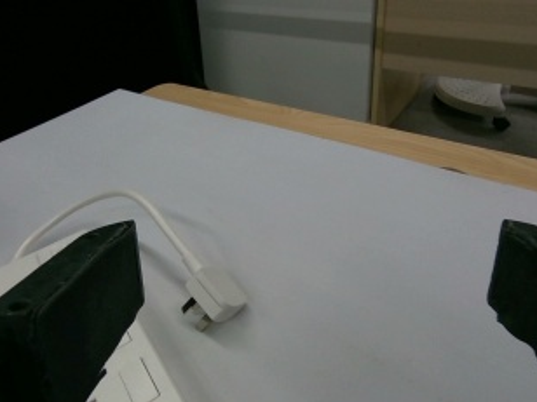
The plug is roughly 0.04m across.
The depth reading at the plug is 0.24m.
